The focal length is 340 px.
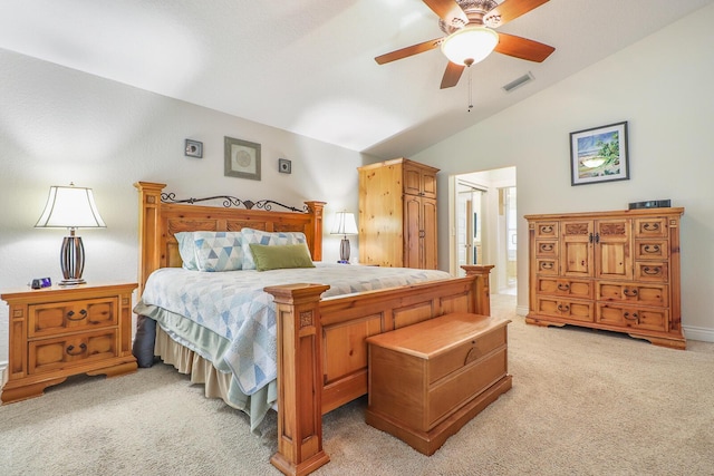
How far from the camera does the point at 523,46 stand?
238 cm

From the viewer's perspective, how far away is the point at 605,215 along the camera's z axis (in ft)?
11.4

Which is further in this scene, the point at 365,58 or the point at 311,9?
the point at 365,58

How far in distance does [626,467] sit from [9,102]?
4302 millimetres

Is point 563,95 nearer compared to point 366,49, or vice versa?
point 366,49

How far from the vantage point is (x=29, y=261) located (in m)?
2.56

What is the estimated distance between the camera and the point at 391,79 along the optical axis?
358 centimetres

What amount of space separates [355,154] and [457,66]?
2573 mm

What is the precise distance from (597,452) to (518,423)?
346 millimetres

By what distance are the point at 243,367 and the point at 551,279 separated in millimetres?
3586

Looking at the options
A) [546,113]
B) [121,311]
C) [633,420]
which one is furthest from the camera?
[546,113]

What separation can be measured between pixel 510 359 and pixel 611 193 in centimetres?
244

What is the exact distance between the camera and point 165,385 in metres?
2.32

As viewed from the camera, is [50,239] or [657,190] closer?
[50,239]

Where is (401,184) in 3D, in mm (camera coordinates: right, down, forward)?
(588, -714, 4520)

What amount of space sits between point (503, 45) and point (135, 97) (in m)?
3.08

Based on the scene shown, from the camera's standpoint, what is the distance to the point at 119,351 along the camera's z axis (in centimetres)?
249

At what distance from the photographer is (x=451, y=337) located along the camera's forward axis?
6.00 feet

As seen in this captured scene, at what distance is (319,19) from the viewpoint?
8.64 feet

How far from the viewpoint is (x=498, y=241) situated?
661 centimetres

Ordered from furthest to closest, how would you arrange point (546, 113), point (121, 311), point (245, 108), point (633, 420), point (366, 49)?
point (546, 113)
point (245, 108)
point (366, 49)
point (121, 311)
point (633, 420)

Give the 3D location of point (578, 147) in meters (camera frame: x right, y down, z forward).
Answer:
(2.63, -1.07, 4.03)

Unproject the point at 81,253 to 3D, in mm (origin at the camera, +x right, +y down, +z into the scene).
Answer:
(-2000, 114, 2465)
